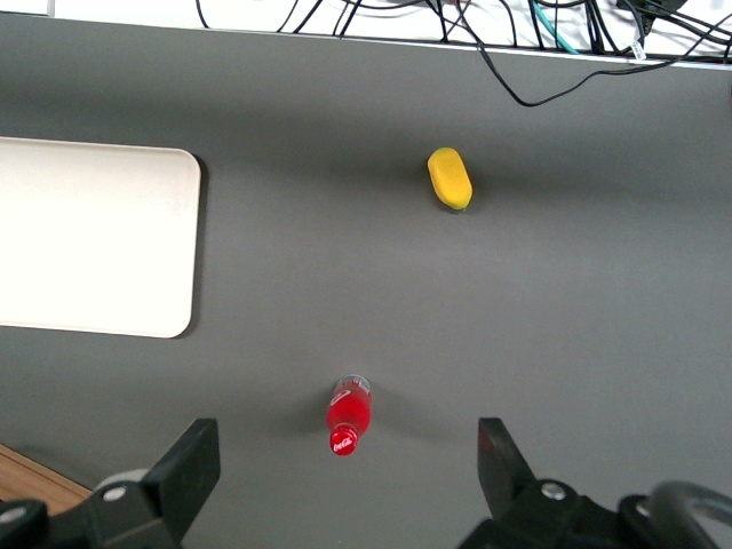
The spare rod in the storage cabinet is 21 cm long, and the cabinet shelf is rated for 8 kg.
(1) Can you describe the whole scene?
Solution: Two dark gripper fingers reach in from the bottom of the view over a gray surface. A red bottle with a red cap lies near them, with a rounded yellow object farther away and a flat white panel with rounded corners on the left. Tangled black cables run along the far edge, and a bit of wood shows in the lower left corner.
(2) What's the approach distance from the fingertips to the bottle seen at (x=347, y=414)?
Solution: 31.5 cm
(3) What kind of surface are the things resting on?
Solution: A smooth, plain gray surface
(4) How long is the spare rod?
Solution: 21 cm
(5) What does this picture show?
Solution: A robot gripper's view of a gray surface holding a small red bottle, a yellow oblong object and a white tray-like panel.
